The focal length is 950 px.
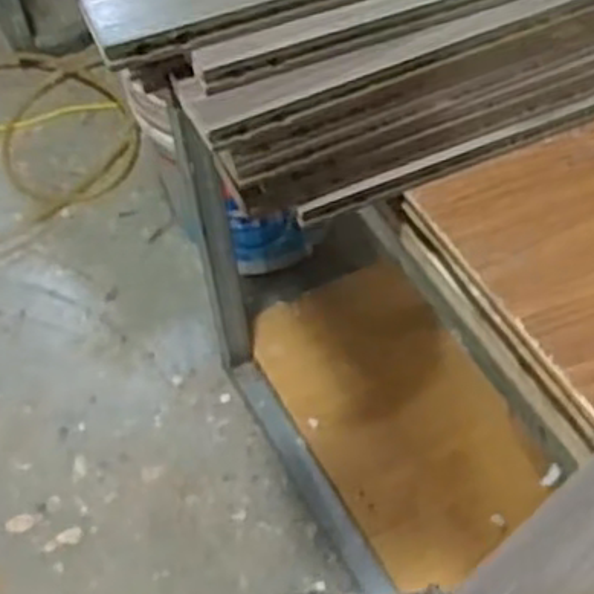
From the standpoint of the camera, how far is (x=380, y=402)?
140.2 centimetres

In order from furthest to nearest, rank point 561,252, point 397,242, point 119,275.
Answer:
point 119,275, point 397,242, point 561,252

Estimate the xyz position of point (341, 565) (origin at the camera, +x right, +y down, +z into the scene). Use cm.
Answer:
(6.1, 36.7, 129.2)

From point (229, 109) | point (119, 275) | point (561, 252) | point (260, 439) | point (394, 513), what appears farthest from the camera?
point (119, 275)

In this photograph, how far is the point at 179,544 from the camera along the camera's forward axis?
138.7cm

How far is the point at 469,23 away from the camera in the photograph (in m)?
0.493

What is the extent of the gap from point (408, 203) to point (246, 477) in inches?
37.25

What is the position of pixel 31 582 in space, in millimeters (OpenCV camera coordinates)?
(-373, 402, 1358)

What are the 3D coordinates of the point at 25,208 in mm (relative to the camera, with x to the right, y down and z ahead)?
(-516, -168, 1847)

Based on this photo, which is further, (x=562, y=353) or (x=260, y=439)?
(x=260, y=439)

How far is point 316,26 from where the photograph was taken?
47.5 cm

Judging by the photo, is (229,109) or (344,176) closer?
(229,109)

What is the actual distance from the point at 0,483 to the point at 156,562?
284 millimetres

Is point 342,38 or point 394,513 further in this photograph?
point 394,513

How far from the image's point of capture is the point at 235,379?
149.8cm

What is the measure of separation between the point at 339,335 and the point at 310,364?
65mm

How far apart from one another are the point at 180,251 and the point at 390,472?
0.591 m

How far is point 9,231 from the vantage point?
5.939 feet

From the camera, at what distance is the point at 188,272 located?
5.471 ft

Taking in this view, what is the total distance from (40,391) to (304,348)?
43.7 centimetres

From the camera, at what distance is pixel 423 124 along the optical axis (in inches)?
20.58

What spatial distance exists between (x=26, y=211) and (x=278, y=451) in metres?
0.755

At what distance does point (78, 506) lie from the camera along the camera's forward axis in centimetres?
143.0
